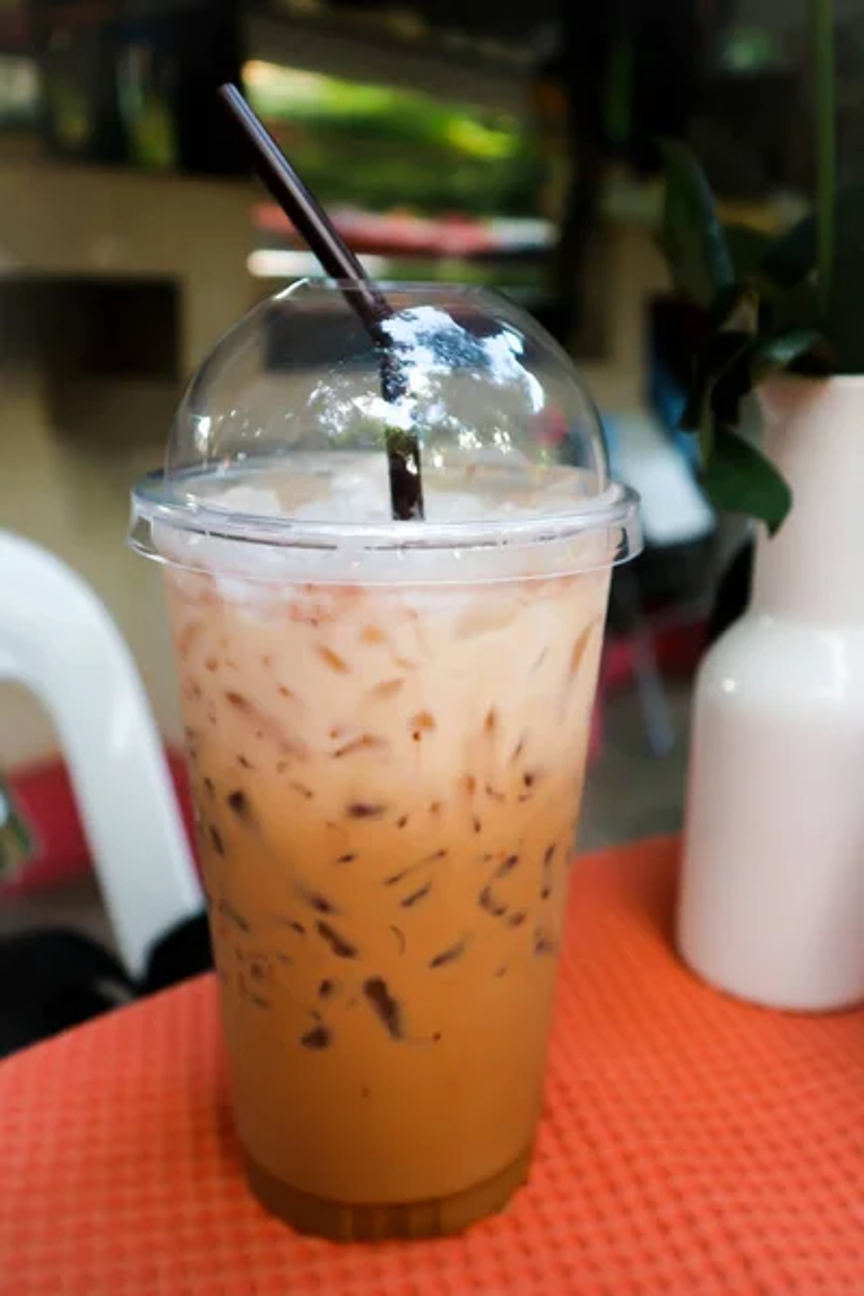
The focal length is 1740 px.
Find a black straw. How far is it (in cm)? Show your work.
Location: (348, 275)
Edge pixels: (227, 85), (422, 517)
Span in the image = √((422 − 227)² + (517 − 85)²) = 474 px
Real span ≈ 9.7 cm
Depth = focal length × real span / span in the image = 1740 × 9.7 / 474 = 35.6 cm
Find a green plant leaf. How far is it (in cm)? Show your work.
Location: (692, 227)
Edge pixels: (675, 143), (707, 305)
Span in the image = √((707 − 675)² + (305 − 143)²) = 165 px
Real span ≈ 4.1 cm
Depth = focal length × real span / span in the image = 1740 × 4.1 / 165 = 43.2 cm
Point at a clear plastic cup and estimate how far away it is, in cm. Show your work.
Location: (385, 737)
Edge pixels: (385, 1236), (392, 290)
Span in the image = √((392 − 385)² + (1236 − 290)²) = 946 px
Real span ≈ 19.4 cm
Depth = focal length × real span / span in the image = 1740 × 19.4 / 946 = 35.7 cm
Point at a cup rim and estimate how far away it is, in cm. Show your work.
Location: (381, 538)
Edge pixels: (135, 517), (640, 530)
Span in the image = √((640 − 135)² + (530 − 517)²) = 505 px
Real span ≈ 9.7 cm
Depth = focal length × real span / span in the image = 1740 × 9.7 / 505 = 33.4 cm
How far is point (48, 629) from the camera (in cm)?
54.9
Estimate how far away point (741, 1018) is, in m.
0.44
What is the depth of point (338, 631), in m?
0.33
